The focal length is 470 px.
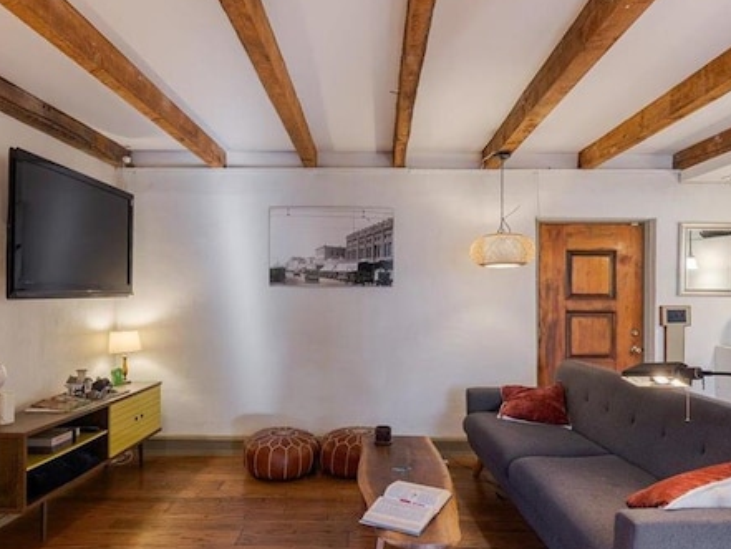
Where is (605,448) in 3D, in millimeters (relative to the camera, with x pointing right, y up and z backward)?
(1453, -1058, -2798)

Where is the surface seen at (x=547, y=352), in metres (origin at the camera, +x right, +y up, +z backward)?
(1.64, -0.71, -4.20)

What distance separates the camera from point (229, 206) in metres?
4.12

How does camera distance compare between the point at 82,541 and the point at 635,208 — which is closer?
the point at 82,541

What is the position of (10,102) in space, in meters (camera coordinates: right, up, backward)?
(-2.09, 1.01, -2.80)

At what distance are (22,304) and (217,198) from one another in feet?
5.53

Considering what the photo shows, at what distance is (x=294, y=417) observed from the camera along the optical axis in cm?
405

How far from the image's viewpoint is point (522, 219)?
13.6 ft

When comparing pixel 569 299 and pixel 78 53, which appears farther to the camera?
pixel 569 299

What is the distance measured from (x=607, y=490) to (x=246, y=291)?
3036 millimetres

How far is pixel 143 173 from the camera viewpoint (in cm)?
411

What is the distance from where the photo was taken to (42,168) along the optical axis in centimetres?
282

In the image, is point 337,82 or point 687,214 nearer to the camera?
point 337,82

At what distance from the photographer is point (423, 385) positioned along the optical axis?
13.3 feet

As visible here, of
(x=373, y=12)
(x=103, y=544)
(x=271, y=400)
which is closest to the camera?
(x=373, y=12)

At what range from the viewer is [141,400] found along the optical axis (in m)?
3.52

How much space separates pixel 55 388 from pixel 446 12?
342 centimetres

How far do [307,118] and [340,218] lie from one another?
3.17ft

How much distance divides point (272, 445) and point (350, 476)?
2.05 feet

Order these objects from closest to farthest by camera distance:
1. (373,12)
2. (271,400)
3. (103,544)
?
(373,12)
(103,544)
(271,400)

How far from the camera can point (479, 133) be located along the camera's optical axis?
367 cm

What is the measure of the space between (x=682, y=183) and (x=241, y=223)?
12.7ft

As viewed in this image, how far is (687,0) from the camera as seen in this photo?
2013mm
